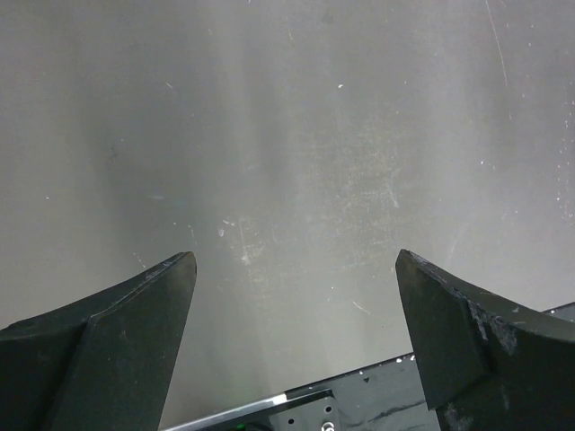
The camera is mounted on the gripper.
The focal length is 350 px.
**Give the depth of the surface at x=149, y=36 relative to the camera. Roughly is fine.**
11 in

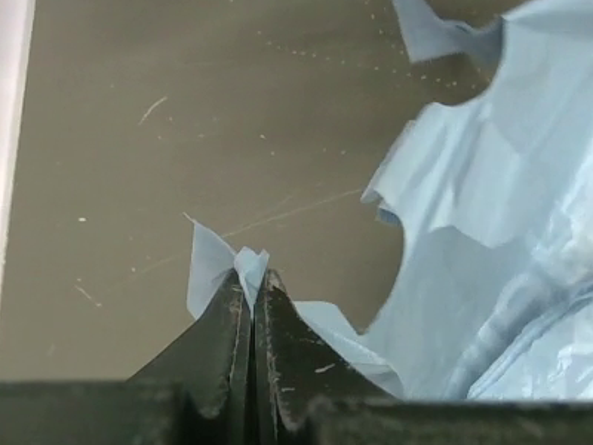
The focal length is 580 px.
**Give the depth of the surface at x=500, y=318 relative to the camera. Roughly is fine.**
14 in

